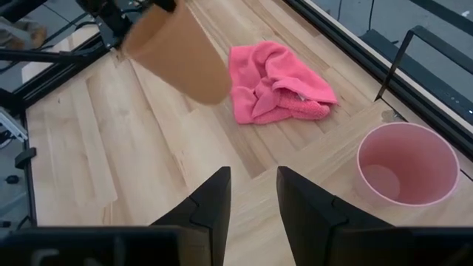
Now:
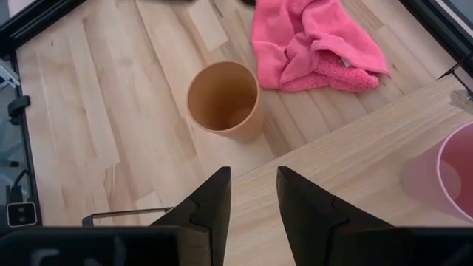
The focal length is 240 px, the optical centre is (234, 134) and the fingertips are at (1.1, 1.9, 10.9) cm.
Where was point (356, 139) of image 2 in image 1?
[315, 155]
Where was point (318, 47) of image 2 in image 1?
[277, 86]
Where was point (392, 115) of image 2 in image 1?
[342, 134]
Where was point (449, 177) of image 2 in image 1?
[385, 178]
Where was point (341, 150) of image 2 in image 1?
[304, 165]
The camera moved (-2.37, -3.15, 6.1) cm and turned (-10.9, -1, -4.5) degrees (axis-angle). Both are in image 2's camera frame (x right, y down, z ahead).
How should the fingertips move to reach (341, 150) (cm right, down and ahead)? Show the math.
Same point in image 1: (304, 165)
Lens distortion: small
Corrected for the turn = (304, 165) rotated by (10.9, 1, 4.5) degrees = (307, 125)
Shift in x = 307 − 341 = -34 px
Pixels from centre = 307 − 234 = 73 px
Depth = (focal length × move right − pixels from centre × move ahead) / shift = (240 × (-2.37) − 73 × 6.1) / (-34) = (-568.8 − 445.3) / (-34) = -1014.1 / (-34) = 29.8 cm
Right of the camera ≈ 13.4 cm
Down from the camera ≈ 2.0 cm
From the fingertips = (right, down, depth) − fingertips = (13.4, 2.0, 29.8) − (1.1, 1.9, 10.9) = (12.3, 0.1, 18.9) cm
Would the fingertips close on that exact spot? no
